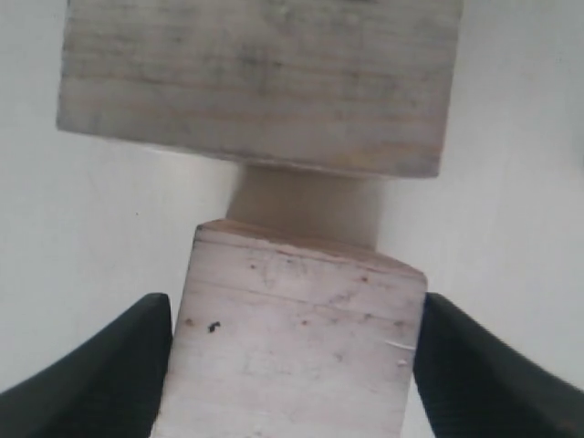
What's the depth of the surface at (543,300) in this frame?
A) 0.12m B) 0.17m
B)
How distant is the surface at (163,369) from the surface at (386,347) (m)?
0.05m.
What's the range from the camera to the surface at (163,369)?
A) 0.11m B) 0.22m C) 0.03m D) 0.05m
A)
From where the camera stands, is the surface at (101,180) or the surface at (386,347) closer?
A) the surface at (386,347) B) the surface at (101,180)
A)
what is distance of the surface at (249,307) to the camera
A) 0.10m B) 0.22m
A)
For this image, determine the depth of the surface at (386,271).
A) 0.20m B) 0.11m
B)
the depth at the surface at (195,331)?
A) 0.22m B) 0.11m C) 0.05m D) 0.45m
B)
